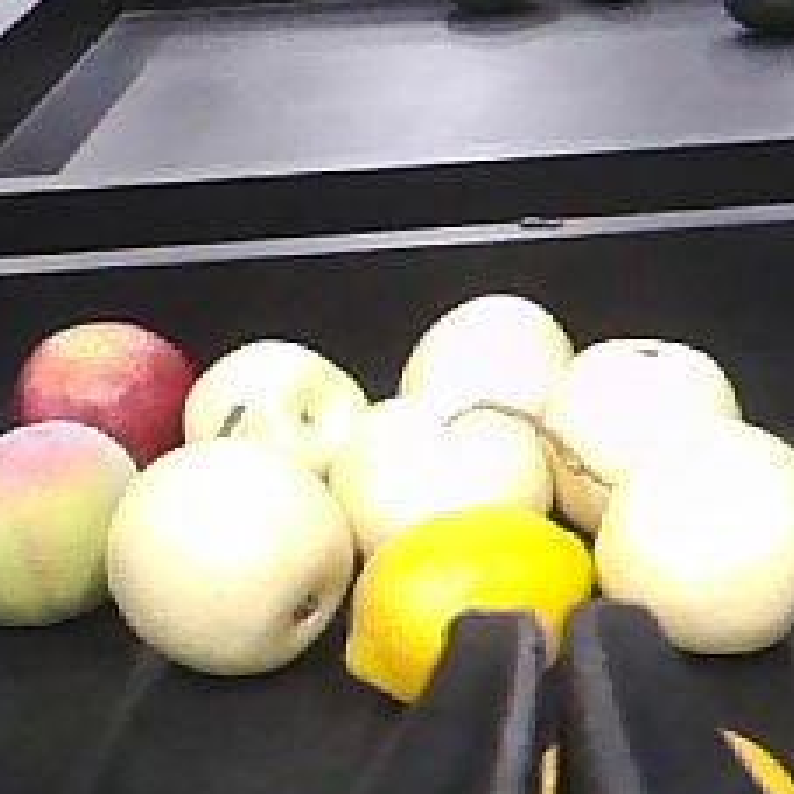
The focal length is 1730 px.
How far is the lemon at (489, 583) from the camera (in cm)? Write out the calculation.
Actual size ~ 8.5 cm
Edge pixels: (351, 633), (585, 550)
Size in pixels = sqrt((585 - 351)**2 + (633 - 550)**2) = 248 px
Depth = focal length * actual size / size in pixels = 1730 * 8.5 / 248 = 59.3 cm
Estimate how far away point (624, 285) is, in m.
0.826
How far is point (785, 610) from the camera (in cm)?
59.0
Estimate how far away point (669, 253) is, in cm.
82.0
